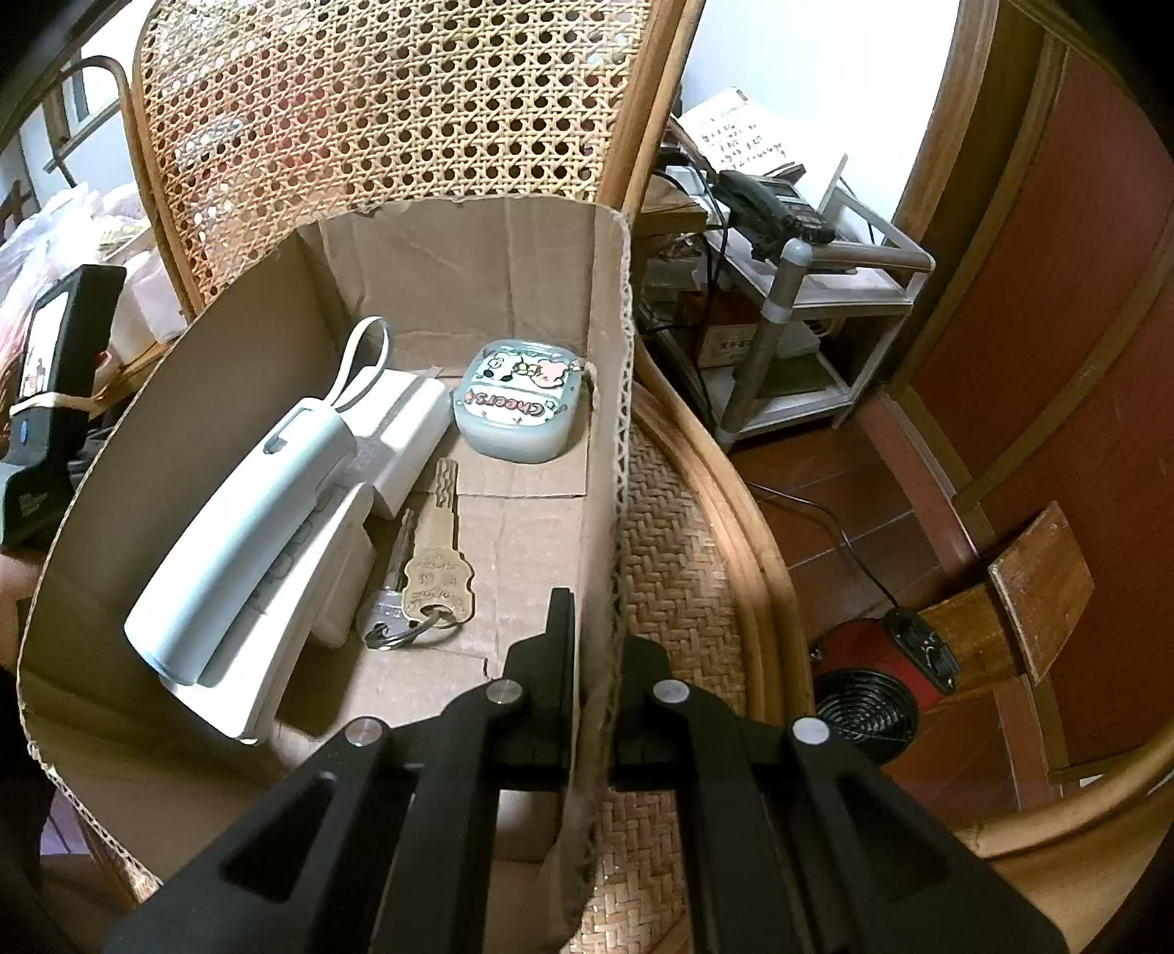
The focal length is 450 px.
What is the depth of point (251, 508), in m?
0.116
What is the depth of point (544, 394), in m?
0.198
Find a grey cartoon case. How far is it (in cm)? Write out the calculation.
Pixel: (521, 404)
Edge pixels: (452, 395), (581, 407)
Span in pixels = √((581 - 452)² + (407 - 395)²) = 130 px
Actual span ≈ 6.0 cm
Depth = focal length × actual span / span in pixels = 450 × 6.0 / 130 = 20.8 cm
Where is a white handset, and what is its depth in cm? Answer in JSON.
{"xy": [242, 529], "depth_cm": 11.3}
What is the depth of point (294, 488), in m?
0.131
